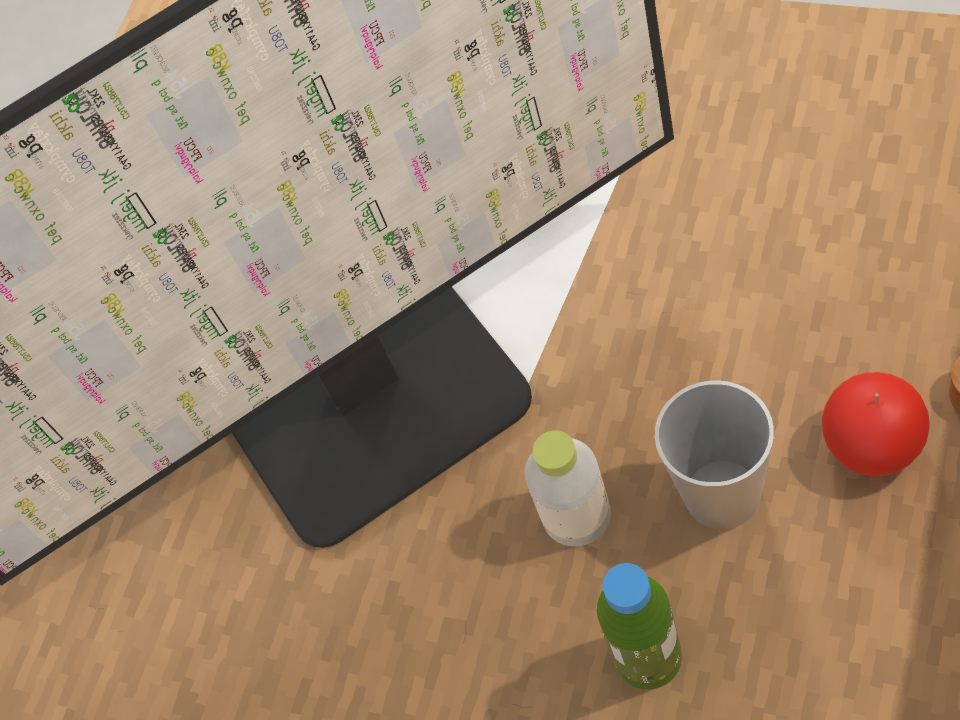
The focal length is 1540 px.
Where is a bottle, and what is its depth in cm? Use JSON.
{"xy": [567, 489], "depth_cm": 109.7}
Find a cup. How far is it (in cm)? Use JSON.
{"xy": [716, 450], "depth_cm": 116.6}
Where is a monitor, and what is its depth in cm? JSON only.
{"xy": [290, 243], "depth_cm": 104.9}
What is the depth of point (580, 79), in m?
1.10
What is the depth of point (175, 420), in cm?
111.7
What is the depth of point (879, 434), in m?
1.10
